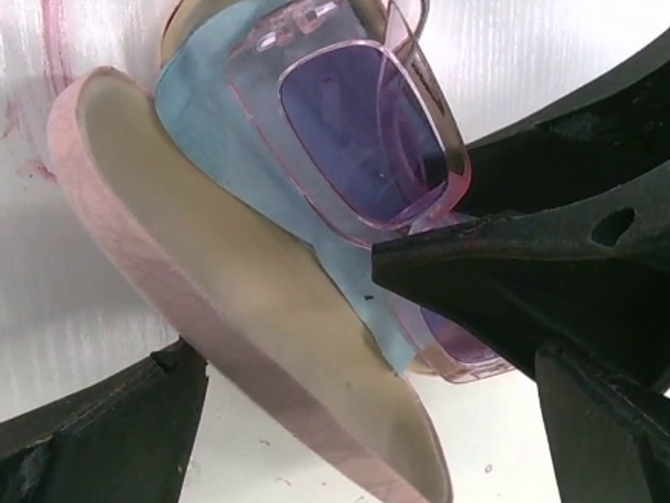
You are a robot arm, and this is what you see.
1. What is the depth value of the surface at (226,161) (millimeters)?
around 167mm
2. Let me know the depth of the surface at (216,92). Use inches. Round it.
around 6in
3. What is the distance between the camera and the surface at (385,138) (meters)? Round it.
around 0.16m
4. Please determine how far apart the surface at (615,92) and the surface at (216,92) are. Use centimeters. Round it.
around 10cm
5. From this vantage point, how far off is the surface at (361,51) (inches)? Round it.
around 6in
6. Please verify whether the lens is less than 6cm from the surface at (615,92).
no
